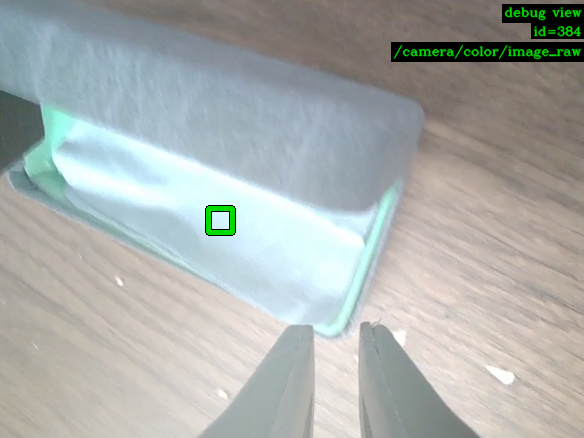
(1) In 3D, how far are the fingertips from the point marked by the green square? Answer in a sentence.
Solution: It measures 83 mm.
